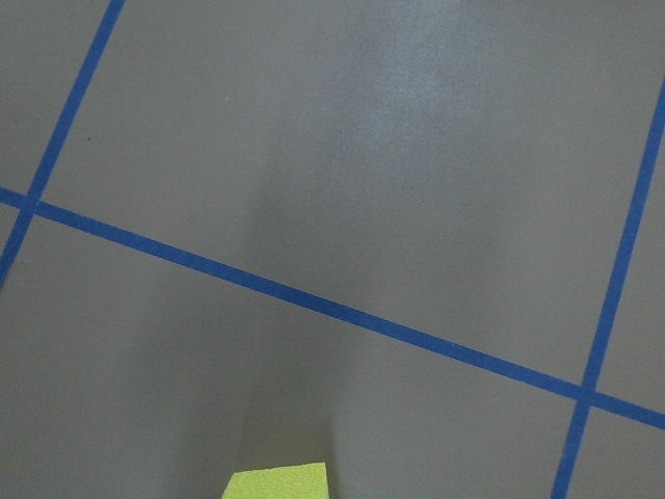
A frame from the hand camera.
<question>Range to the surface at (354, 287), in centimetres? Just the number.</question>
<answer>32.8</answer>
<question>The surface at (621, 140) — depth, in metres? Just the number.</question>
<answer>0.344</answer>
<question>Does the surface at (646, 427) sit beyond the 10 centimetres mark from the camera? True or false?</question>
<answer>True.</answer>
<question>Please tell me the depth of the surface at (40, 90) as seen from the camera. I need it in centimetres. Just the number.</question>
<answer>33.7</answer>
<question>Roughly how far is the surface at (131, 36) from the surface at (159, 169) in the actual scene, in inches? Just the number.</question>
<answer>3.9</answer>
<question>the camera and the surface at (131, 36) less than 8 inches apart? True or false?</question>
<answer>False.</answer>
